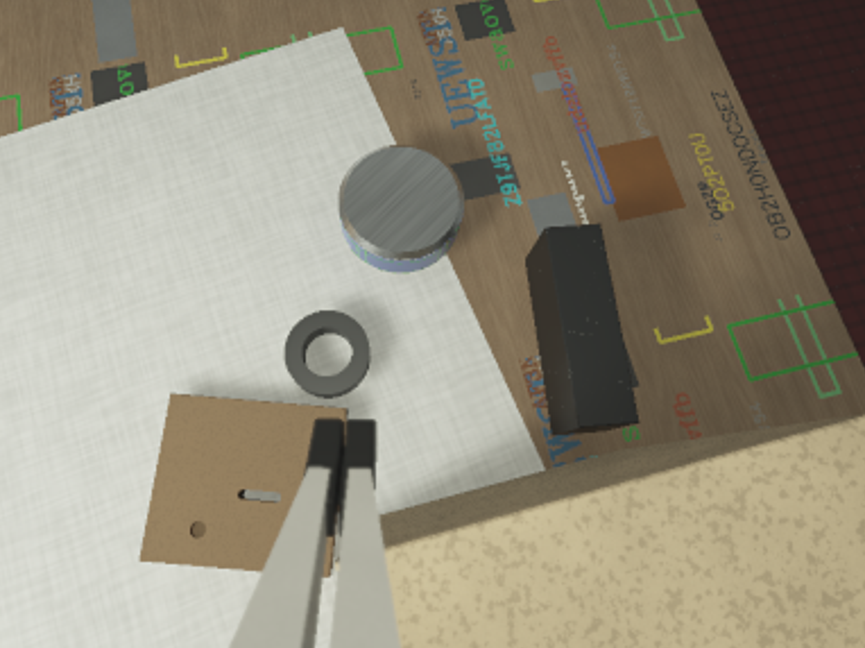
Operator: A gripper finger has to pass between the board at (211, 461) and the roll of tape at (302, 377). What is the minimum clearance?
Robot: 7 millimetres.
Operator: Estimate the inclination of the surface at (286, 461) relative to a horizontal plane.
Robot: 0°.
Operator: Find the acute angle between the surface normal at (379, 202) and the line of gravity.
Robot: 0°.
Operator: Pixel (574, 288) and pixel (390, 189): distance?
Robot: 136 millimetres.
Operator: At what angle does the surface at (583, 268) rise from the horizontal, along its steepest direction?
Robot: 0°.
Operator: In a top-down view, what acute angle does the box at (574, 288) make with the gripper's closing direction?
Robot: 85°.
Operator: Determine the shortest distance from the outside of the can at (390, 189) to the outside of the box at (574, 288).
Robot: 51 millimetres.
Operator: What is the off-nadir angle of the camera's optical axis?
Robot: 15°.
